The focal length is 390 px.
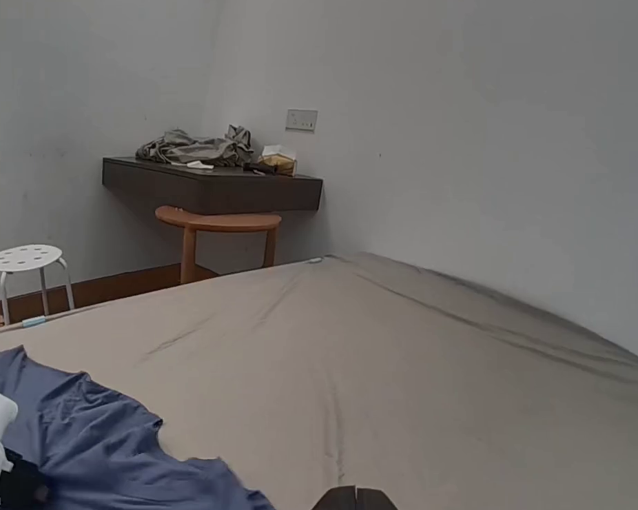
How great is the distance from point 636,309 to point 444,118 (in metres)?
0.924

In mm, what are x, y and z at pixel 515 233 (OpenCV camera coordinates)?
(652, -90, 1215)

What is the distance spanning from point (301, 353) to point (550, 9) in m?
1.354

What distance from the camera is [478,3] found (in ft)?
3.902

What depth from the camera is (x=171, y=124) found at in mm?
2061

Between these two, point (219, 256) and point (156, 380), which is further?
point (219, 256)

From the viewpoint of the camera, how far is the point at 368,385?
0.636 metres

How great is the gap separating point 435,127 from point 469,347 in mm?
861

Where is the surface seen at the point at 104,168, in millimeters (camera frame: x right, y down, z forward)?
(-1095, -479, 1829)

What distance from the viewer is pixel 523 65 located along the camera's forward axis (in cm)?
112.7

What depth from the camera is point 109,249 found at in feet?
6.499

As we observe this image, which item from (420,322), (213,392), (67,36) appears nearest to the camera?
(213,392)

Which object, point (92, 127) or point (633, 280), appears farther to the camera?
point (92, 127)

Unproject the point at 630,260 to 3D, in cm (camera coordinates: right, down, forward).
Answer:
(95.9, -2.8, 97.2)

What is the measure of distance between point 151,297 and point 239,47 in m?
1.652

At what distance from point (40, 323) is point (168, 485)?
1.720 feet

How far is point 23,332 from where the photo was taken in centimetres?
63.1

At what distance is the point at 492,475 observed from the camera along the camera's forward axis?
44.1cm

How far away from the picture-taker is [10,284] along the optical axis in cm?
157.3

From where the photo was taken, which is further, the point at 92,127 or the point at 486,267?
the point at 92,127

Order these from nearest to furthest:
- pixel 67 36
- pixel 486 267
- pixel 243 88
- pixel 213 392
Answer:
pixel 213 392
pixel 486 267
pixel 67 36
pixel 243 88

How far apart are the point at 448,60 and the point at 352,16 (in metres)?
0.507

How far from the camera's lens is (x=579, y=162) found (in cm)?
105.4
